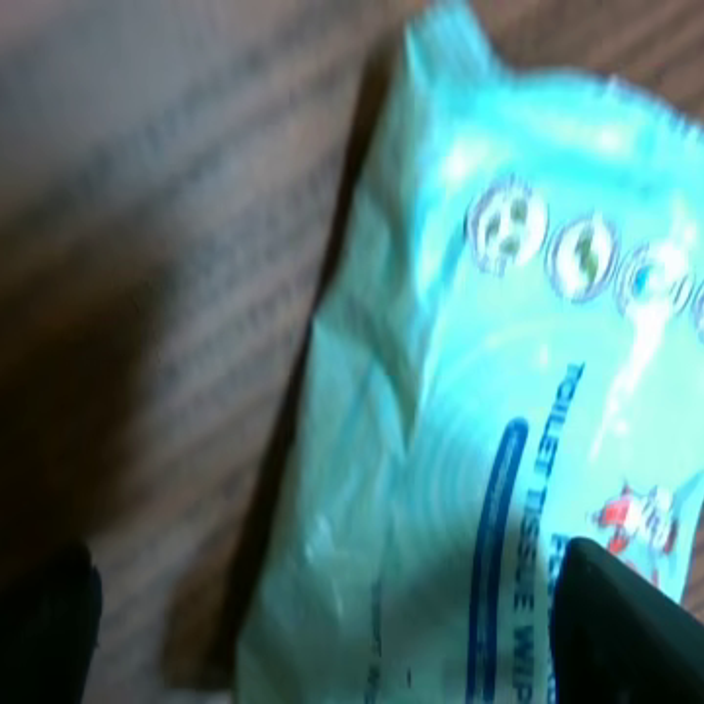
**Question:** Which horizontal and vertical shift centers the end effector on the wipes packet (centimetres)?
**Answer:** Right 3.8 cm and up 3.4 cm.

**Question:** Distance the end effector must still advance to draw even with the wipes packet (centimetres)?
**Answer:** About 1.8 cm.

